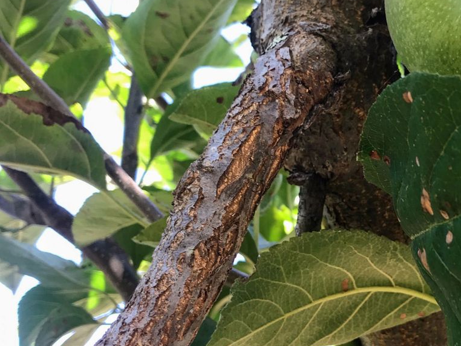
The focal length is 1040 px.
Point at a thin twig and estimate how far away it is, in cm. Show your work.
Pixel: (131, 128)
Edges: (129, 176), (135, 74)
Apparent size = √((135 - 129)² + (176 - 74)²) = 102 px
Real size ≈ 5.4 cm
Depth = focal length × real size / apparent size = 1040 × 5.4 / 102 = 55.1 cm
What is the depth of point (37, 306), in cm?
54.0
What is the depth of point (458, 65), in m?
0.323
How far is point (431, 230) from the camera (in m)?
0.305
